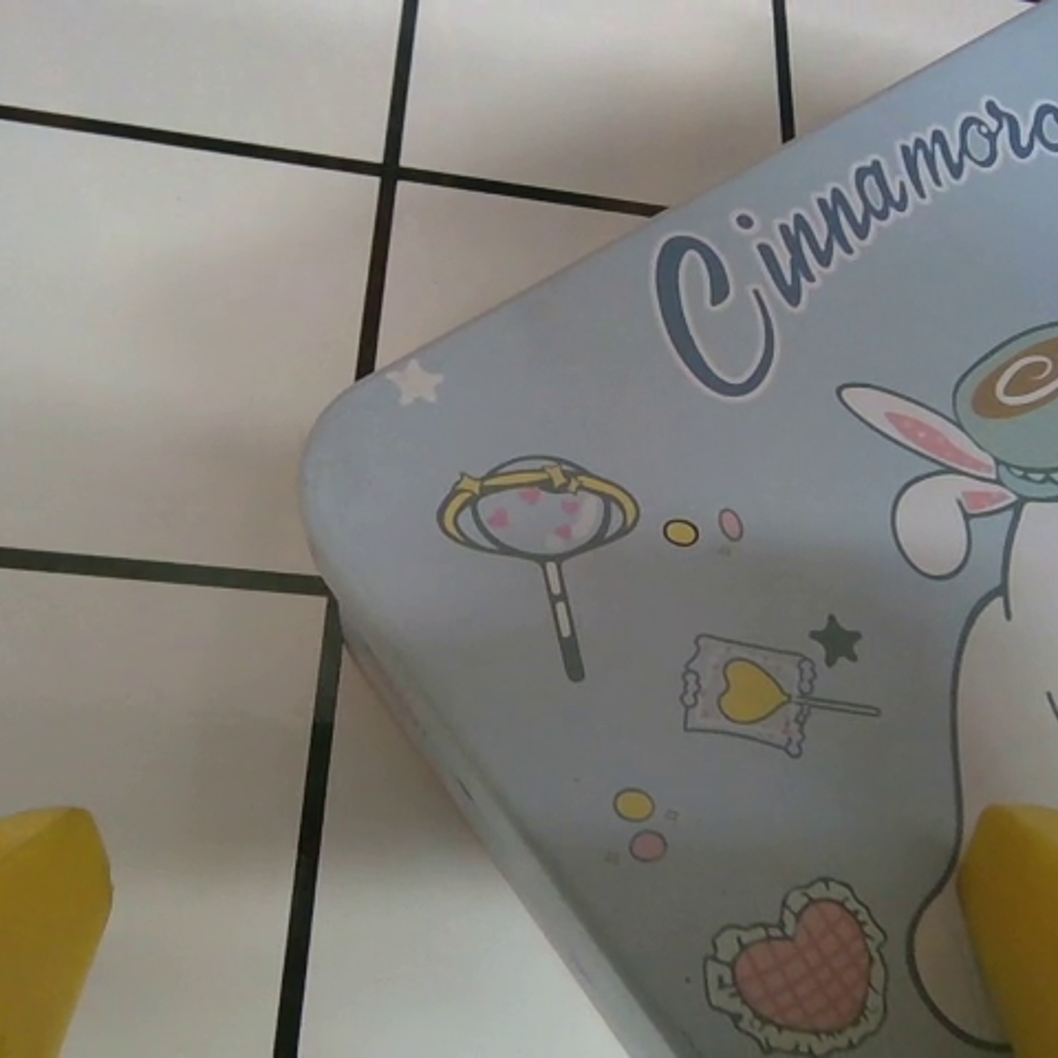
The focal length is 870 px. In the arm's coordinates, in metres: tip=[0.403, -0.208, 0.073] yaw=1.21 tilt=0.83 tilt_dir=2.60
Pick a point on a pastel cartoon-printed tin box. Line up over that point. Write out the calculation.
Pastel cartoon-printed tin box: pixel (799, 538)
Where the gripper would land: (535, 851)
Offset right in the image ≈ 0.028 m
Offset up in the image ≈ 0.034 m
Image right, in the arm's axes = (cos(yaw), sin(yaw)) = (cos(1.21), sin(1.21)) = (0.353, 0.936)
Image up, in the arm's axes = (-sin(yaw), cos(yaw)) = (-0.936, 0.353)
Move = offset right × image right + offset up × image up = 0.028 × (0.353, 0.936) + 0.034 × (-0.936, 0.353) = (-0.022, 0.038) m
Goal = tip + move = (0.403, -0.208) + (-0.022, 0.038) = (0.381, -0.170) m
Distance to move = √((-0.022)² + 0.038²) = 0.044 m
Lined up before moving (within 0.02 m)? 0.044 ≥ 0.02, so no
